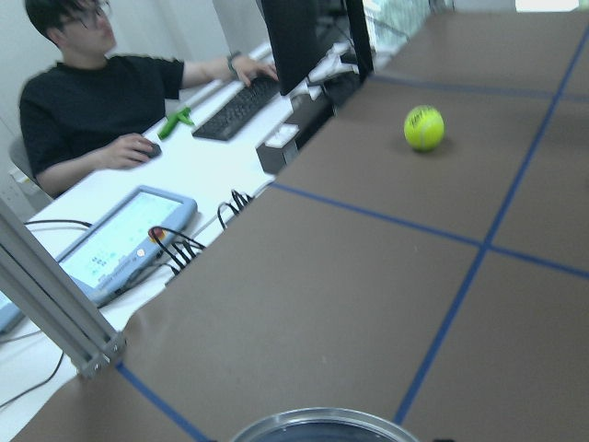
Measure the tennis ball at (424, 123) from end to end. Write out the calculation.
Physical span ≈ 7.7 cm
Endpoints: (424, 105), (424, 151)
Span in the image = 151 − 105 = 46 px
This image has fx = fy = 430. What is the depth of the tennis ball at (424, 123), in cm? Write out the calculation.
Distance = focal length × physical span ÷ span in the image = 430 × 7.7 ÷ 46 = 72.0 cm
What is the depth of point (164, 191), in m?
0.952
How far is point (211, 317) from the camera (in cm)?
58.5
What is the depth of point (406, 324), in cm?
50.3
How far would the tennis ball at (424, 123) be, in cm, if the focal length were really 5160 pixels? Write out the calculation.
Distance = focal length × physical span ÷ span in the image = 5160 × 7.7 ÷ 46 = 863.7 cm
